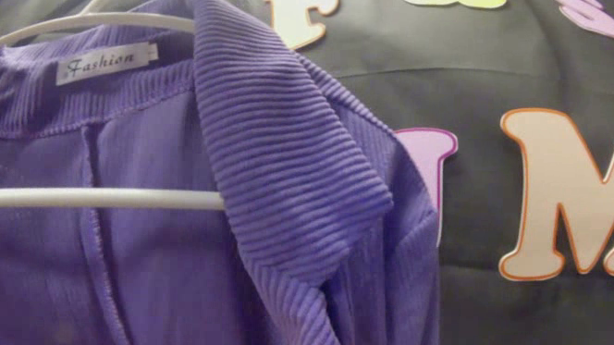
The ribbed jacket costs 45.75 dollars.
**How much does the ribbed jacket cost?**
The ribbed jacket costs 45.75 dollars.

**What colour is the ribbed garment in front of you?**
The ribbed garment is purple.

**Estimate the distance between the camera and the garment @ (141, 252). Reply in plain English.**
About 0.108 m.

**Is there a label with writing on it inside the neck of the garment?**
Yes, there is a label with writing inside the neck.

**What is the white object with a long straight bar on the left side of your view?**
A clothes hanger

